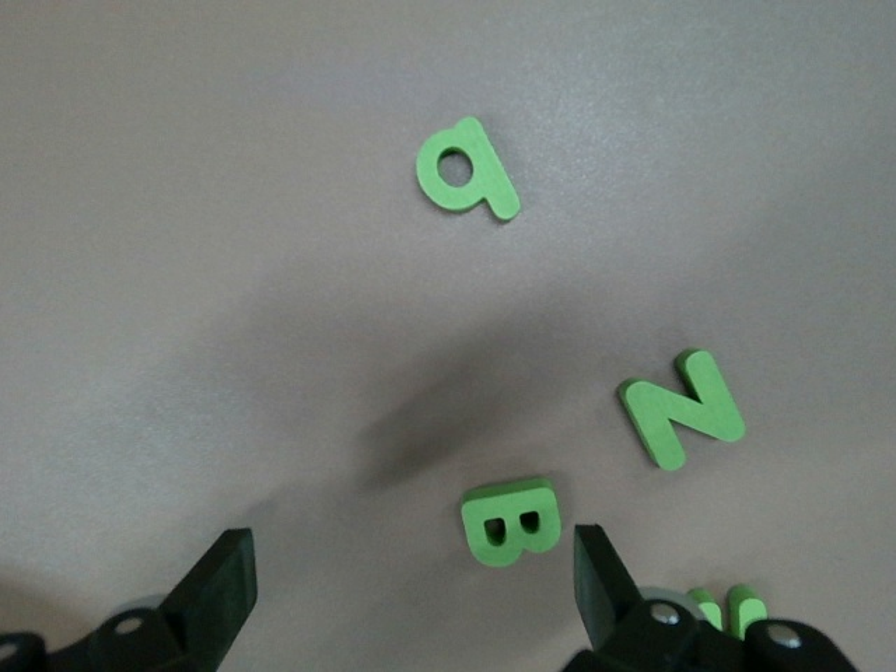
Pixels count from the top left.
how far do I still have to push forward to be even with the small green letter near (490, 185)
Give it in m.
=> 0.010 m
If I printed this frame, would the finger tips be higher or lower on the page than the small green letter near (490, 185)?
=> lower
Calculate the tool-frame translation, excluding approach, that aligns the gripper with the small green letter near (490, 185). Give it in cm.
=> right 2.3 cm, then up 10.5 cm
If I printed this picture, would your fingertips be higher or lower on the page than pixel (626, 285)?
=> lower
